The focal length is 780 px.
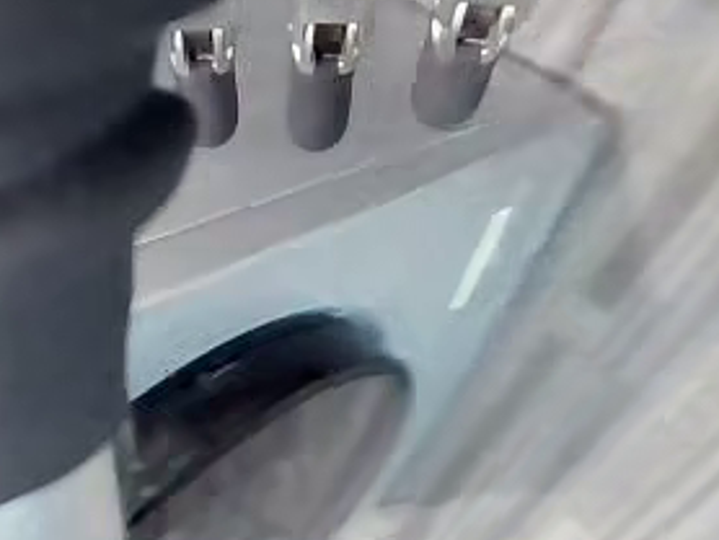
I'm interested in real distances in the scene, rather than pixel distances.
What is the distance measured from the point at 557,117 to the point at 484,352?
28.9 centimetres

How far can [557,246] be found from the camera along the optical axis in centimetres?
75.0

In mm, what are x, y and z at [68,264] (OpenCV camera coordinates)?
(-23, 0, 59)

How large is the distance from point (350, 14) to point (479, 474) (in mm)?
799

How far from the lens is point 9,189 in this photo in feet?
0.172

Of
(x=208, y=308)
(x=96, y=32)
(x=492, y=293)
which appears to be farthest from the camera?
(x=492, y=293)

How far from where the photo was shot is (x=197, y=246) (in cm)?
37.6

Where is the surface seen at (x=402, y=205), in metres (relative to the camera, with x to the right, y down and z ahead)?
(0.025, -0.040, 0.479)

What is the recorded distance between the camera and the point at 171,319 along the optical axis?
0.360 m

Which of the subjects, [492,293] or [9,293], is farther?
[492,293]

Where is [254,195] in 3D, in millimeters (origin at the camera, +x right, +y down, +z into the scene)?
(-57, -41, 418)

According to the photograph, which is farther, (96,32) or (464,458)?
(464,458)

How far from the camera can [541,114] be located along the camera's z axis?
62.1cm

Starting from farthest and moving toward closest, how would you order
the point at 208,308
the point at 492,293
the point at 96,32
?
the point at 492,293, the point at 208,308, the point at 96,32

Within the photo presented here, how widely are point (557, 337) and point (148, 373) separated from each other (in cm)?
50.0

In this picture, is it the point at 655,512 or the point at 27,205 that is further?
the point at 655,512

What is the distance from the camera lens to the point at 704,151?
0.657 m

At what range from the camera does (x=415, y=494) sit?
970 millimetres

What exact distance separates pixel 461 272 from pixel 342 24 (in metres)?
0.465

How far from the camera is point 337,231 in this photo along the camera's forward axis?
0.434 meters

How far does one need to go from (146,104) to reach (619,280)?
0.713 meters

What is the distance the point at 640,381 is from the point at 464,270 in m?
0.239

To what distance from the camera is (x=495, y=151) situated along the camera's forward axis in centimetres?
55.3
